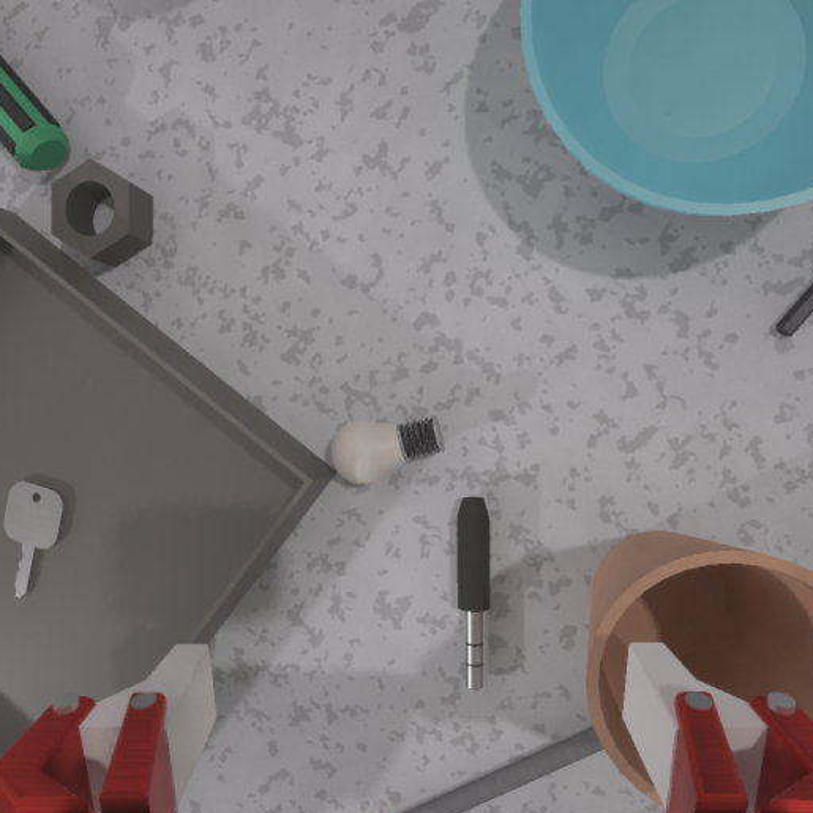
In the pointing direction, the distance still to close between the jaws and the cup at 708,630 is 7.6 centimetres.
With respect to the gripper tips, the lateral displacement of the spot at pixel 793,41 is 12.1 centimetres to the right.
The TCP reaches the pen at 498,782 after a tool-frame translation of 3.1 centimetres to the right, 9.3 centimetres down and 6.9 centimetres forward.
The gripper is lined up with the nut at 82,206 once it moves 13.0 centimetres to the left and 11.0 centimetres up.
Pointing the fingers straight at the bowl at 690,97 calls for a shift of 9.0 centimetres to the right and 14.2 centimetres up.
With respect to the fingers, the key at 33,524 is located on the left.
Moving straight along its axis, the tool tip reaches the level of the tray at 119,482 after 12.0 centimetres.
